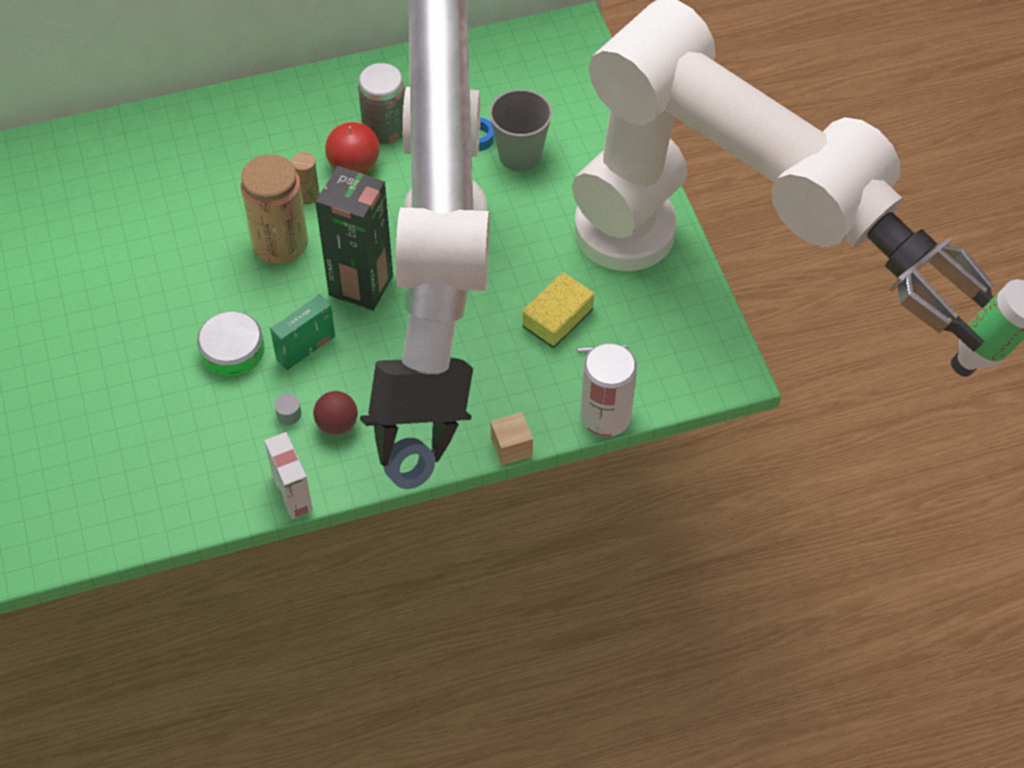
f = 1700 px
### Compare the depth of the can at (230, 343) and the surface at (861, 88). Which is farther?
the surface at (861, 88)

### If you stretched a string from the jar at (382, 101) straight to the can at (230, 343), how long would it be?
1.4 feet

### Kindly provide the distance between the surface at (463, 408) and the cylinder at (307, 176).
1.9 feet

### How far apart, point to point, are the surface at (387, 289) and the surface at (847, 126)?
2.2 feet

### Verify: the surface at (463, 408) has smaller depth from the camera than the jar at (382, 101).
yes

### Give me the depth of the cylinder at (307, 176).
7.7 feet

### Can you tell how far the surface at (525, 436) is from the camera?
7.0 feet

